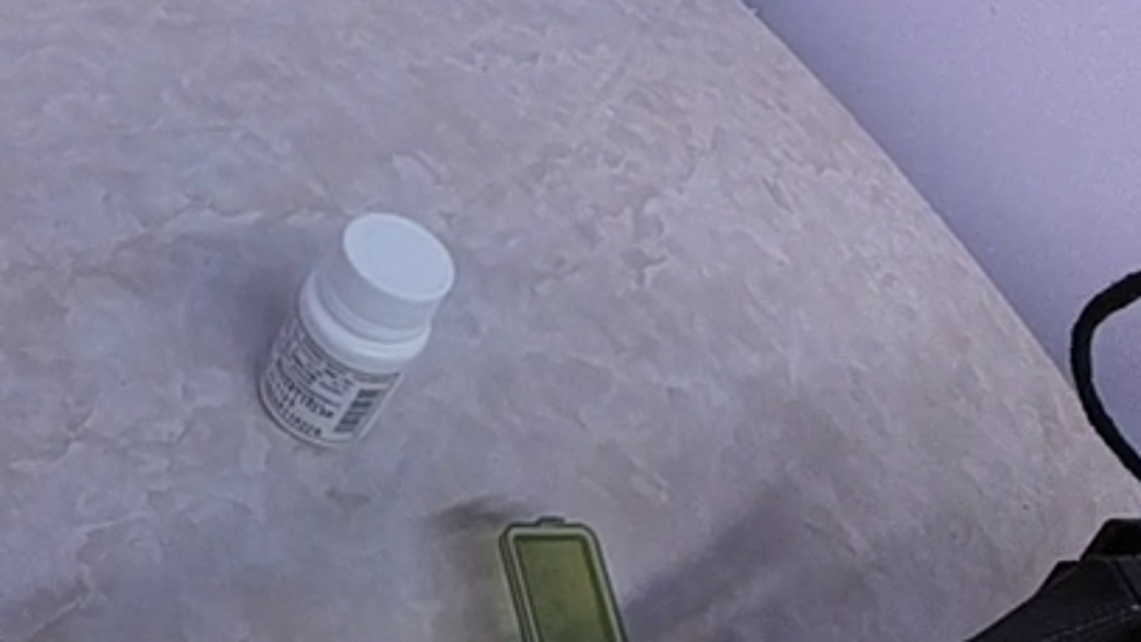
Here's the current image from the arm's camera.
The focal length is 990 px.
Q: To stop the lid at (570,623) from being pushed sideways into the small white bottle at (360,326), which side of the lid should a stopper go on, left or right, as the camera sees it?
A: Left.
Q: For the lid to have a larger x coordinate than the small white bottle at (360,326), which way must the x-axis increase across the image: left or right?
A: Right.
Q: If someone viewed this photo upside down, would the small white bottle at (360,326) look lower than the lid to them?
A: Yes.
